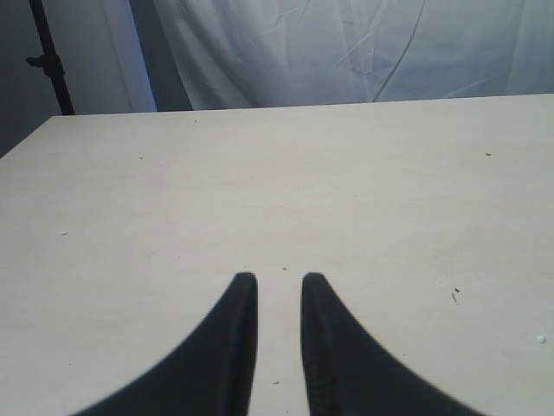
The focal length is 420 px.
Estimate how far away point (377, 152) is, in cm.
51.2
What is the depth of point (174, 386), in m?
0.066
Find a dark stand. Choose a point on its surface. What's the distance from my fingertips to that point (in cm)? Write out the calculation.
Where the fingertips would meet: at (281, 302), depth ~ 12.0 cm
Dark stand: at (47, 61), depth ~ 69.8 cm
Ahead = object depth - fingertip depth = 69.8 - 12.0 = 57.8 cm
Right of the fingertips ~ -37.2 cm
Down from the fingertips ~ -23.7 cm
Distance = sqrt(ahead**2 + right**2 + down**2) = sqrt(57.8**2 + (-37.2)**2 + (-23.7)**2) = 72.7 cm
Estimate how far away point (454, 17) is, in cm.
67.0
